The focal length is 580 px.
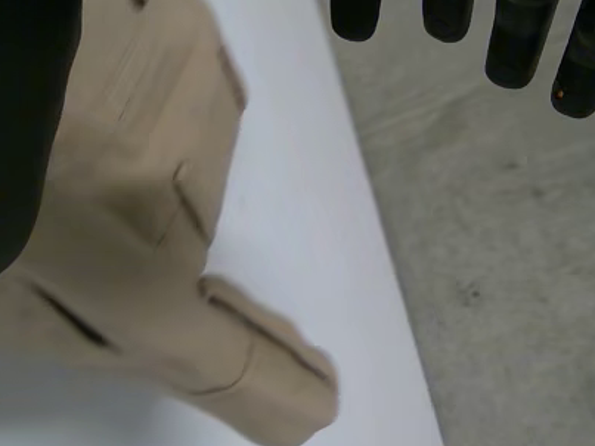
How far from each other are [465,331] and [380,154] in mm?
217

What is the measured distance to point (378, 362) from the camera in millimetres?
518

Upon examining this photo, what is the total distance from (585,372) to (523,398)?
0.064 meters

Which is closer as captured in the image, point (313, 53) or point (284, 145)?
point (284, 145)

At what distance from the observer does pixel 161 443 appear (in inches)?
11.18

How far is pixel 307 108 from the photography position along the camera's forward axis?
577 millimetres

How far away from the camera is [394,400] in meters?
0.519

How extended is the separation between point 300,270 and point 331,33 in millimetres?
364

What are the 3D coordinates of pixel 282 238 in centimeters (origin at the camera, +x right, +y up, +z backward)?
(-1.1, -1.2, -44.7)

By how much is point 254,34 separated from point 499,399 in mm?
421

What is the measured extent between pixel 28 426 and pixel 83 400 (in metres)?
0.027

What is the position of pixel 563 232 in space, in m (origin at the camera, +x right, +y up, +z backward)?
(0.256, -0.009, -0.545)

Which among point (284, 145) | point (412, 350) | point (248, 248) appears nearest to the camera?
point (248, 248)

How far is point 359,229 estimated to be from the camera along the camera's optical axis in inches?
23.07

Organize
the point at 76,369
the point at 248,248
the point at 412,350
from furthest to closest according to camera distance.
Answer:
1. the point at 412,350
2. the point at 248,248
3. the point at 76,369

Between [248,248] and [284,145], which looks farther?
[284,145]

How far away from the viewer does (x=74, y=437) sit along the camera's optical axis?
0.248m

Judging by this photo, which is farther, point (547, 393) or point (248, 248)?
point (547, 393)

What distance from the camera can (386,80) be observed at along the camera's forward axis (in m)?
0.661

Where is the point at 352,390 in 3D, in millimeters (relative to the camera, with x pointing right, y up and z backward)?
(44, -134, -459)

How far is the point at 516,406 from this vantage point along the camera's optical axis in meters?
0.554

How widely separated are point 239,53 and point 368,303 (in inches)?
9.80

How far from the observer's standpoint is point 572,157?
21.52 inches
